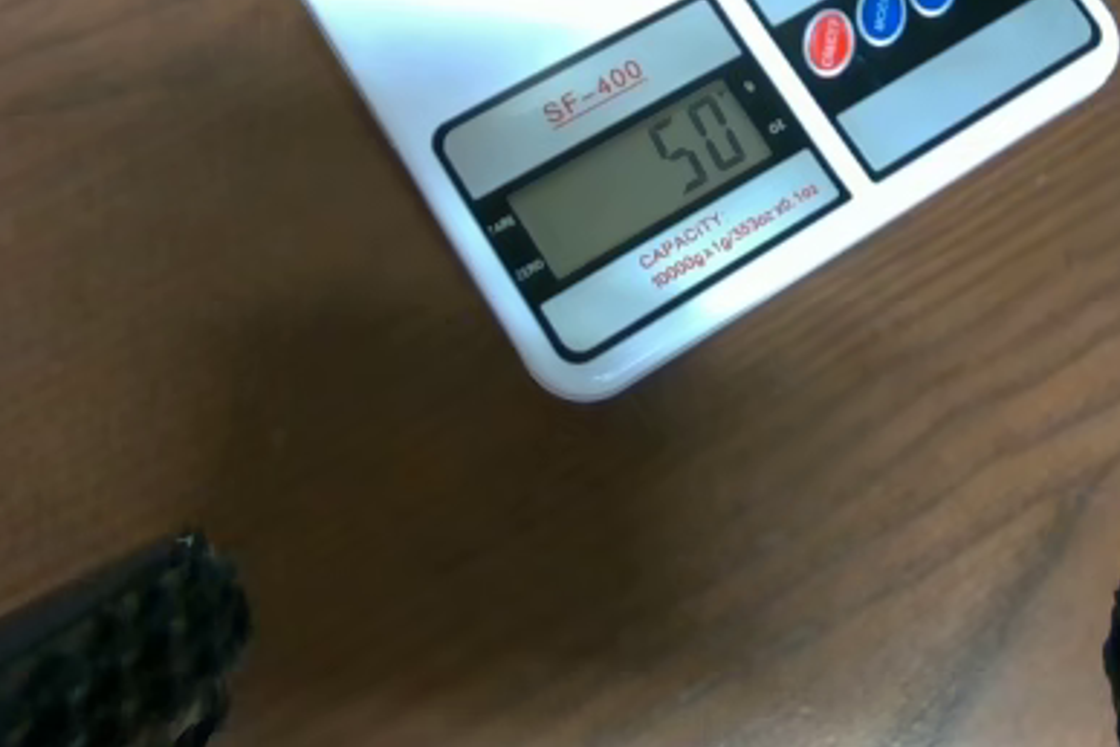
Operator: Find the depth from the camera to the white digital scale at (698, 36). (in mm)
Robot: ~197 mm
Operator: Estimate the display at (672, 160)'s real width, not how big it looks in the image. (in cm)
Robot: ~1.9 cm
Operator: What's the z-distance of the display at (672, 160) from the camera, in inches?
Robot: ~7.5 in
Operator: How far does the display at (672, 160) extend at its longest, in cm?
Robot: ~5.1 cm
